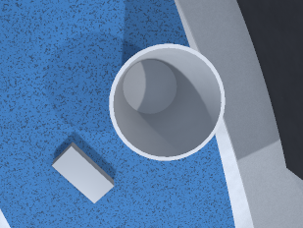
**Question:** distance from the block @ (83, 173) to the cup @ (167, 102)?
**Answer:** Estimated: 4.4in.

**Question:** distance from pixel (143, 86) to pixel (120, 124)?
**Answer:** Estimated: 3.5in.

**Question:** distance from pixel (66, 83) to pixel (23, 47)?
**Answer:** Estimated: 2.3in.

